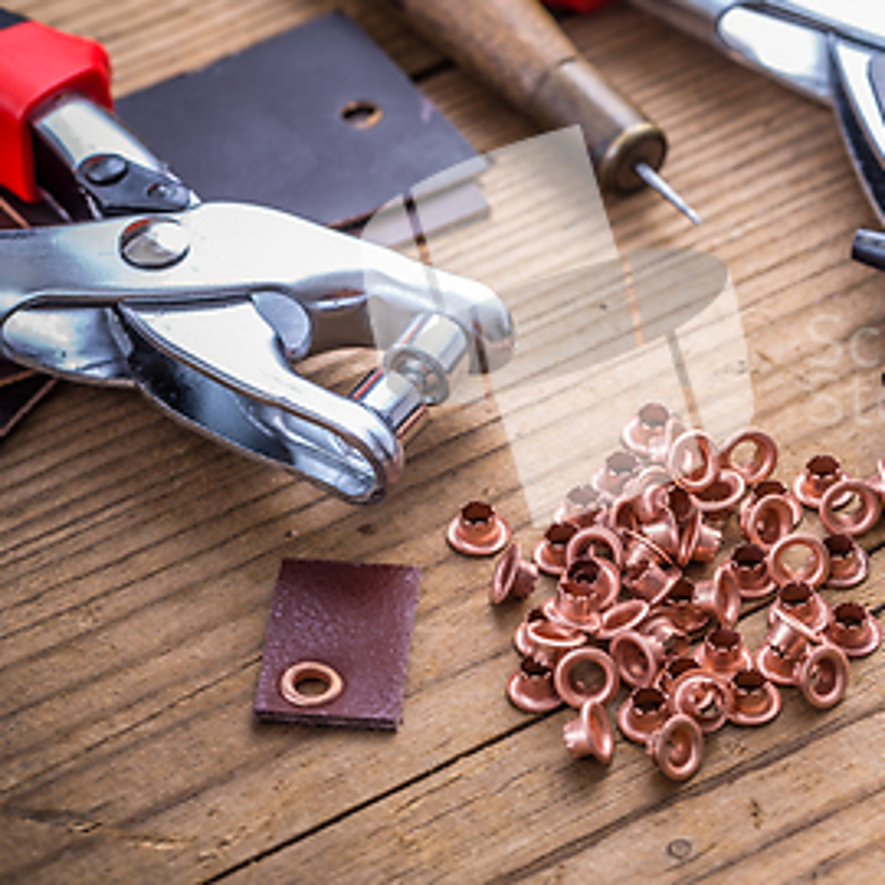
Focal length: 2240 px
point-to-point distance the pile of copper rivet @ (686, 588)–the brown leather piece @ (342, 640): 5.0 cm.
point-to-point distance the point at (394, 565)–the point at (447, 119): 8.9 cm.
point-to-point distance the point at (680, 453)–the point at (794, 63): 6.9 cm.
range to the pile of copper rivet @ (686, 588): 32.3 cm.
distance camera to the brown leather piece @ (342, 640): 32.1 cm.
